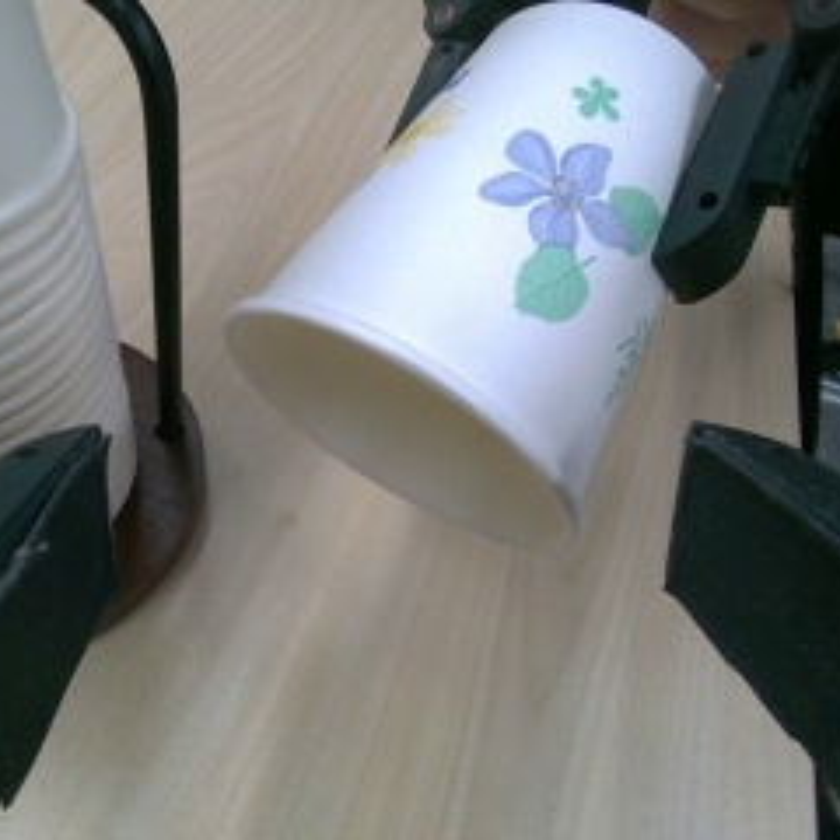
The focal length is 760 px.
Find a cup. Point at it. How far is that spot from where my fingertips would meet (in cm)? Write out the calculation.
Where the fingertips would meet: pixel (383, 471), depth ≈ 11.4 cm
Cup: pixel (488, 260), depth ≈ 10.8 cm
Ahead = object depth - fingertip depth = 10.8 - 11.4 = -0.6 cm
Right of the fingertips ≈ 1.4 cm
Down from the fingertips ≈ -3.0 cm
Distance = √(ahead² + right² + down²) = √((-0.6)² + 1.4² + (-3.0)²) = 3.4 cm
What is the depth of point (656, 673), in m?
0.205
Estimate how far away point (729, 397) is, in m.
0.279
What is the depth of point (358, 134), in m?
0.360
